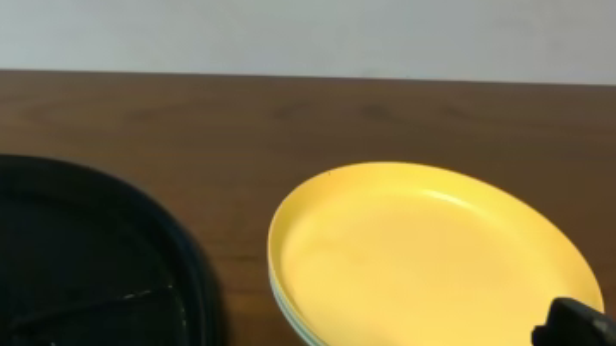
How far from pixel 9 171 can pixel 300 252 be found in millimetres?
226

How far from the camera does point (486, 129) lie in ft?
1.764

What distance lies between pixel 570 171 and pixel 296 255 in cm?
27.0

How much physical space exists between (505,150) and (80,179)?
357 mm

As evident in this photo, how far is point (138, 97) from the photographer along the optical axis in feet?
1.788

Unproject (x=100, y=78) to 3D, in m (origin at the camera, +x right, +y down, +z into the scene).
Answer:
(-0.224, -0.102, 0.580)

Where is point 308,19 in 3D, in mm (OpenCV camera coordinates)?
(0, -161, 585)

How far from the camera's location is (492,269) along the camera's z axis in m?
0.360

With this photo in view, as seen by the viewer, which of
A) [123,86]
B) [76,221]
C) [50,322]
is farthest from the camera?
[123,86]

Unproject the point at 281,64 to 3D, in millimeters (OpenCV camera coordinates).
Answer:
(-30, -119, 607)

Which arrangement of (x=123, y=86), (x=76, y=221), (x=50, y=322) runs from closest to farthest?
(x=50, y=322) → (x=76, y=221) → (x=123, y=86)

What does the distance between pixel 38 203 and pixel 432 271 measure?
27.4 centimetres

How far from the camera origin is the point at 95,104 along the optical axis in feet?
1.735

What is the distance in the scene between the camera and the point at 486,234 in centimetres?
38.2

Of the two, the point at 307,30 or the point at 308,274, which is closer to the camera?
the point at 308,274

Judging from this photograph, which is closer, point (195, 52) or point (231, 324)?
point (231, 324)

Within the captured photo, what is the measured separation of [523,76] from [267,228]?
1.305 feet

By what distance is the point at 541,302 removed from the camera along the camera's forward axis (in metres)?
0.339

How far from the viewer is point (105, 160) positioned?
17.57 inches

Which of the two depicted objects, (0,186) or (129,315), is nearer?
(129,315)

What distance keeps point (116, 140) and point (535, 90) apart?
1.455ft

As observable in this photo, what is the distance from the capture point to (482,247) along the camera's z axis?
0.374 metres

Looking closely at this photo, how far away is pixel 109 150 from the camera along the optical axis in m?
0.459
